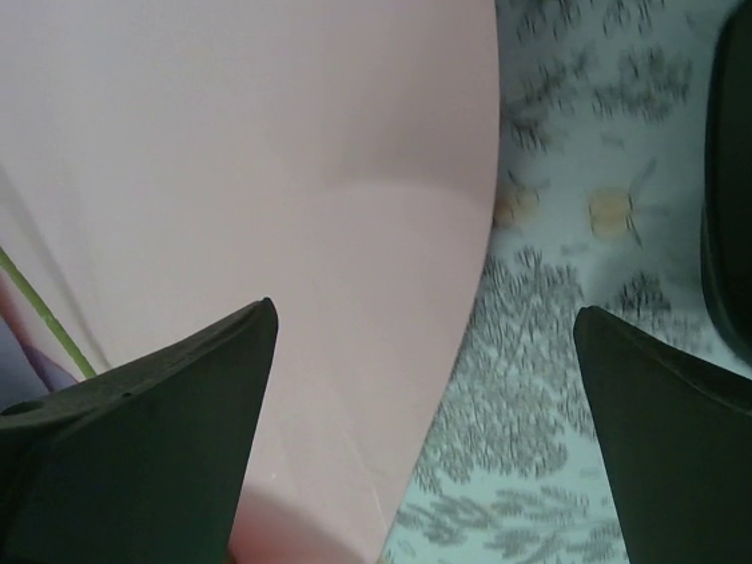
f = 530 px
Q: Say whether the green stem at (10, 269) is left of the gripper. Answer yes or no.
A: Yes.
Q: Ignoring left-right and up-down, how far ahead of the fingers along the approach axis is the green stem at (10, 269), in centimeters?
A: 8.2 cm.
